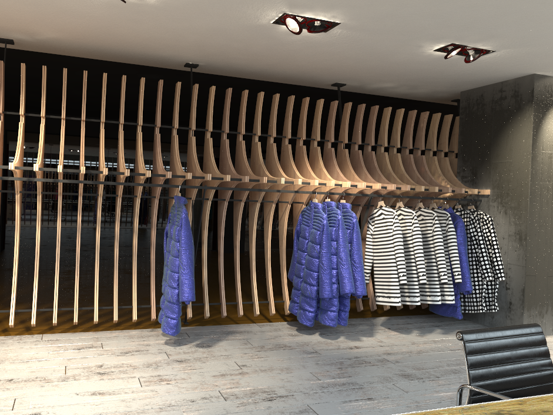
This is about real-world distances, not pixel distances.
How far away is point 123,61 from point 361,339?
387cm

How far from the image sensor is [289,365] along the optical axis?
428cm

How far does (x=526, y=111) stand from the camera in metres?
5.57

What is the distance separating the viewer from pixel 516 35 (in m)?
4.28

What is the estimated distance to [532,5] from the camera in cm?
364

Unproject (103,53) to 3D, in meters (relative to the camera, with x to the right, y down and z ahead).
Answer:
(-1.80, -1.60, 5.38)

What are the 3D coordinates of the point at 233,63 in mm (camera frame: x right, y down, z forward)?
(-462, -1544, 5581)

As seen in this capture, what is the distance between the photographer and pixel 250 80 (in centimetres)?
696

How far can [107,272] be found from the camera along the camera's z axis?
8.71 meters

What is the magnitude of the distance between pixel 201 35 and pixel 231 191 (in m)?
1.59

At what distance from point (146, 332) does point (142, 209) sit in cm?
725

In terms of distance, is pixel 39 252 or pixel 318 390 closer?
pixel 318 390

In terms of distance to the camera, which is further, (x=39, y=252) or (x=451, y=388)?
(x=39, y=252)

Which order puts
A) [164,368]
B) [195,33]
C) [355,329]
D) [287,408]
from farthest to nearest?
[355,329], [195,33], [164,368], [287,408]

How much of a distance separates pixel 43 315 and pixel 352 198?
364cm

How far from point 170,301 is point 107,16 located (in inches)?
96.7

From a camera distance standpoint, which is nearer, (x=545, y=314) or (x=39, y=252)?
(x=39, y=252)

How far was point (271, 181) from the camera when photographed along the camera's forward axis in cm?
515

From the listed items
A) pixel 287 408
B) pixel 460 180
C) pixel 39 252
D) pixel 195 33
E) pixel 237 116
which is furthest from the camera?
pixel 237 116

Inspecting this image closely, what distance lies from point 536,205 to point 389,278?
176 centimetres

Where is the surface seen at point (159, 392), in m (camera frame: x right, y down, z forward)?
(-0.80, 1.26, 3.58)

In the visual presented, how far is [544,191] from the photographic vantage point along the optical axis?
559 cm

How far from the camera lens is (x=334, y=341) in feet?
16.6
